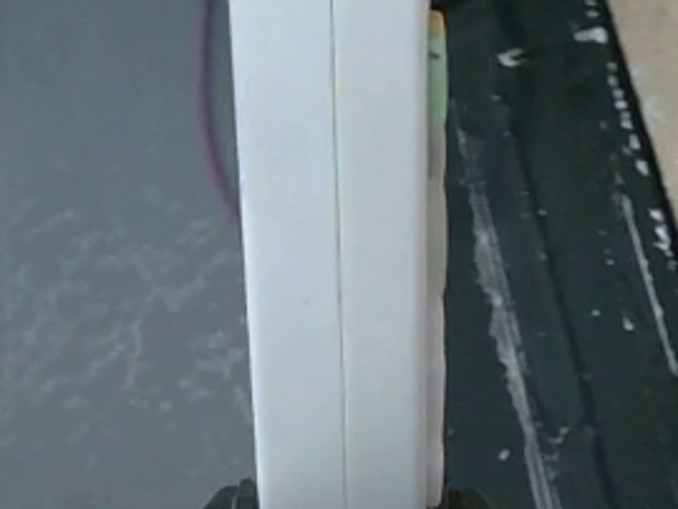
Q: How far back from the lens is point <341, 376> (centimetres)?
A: approximately 11.7 centimetres
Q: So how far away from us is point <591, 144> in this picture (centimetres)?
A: approximately 37.2 centimetres
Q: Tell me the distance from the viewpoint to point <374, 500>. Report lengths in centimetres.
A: approximately 11.4 centimetres
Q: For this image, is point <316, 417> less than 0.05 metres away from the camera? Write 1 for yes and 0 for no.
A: 0
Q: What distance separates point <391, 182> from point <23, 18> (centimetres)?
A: approximately 52.8 centimetres
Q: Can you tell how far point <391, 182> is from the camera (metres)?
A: approximately 0.110 metres
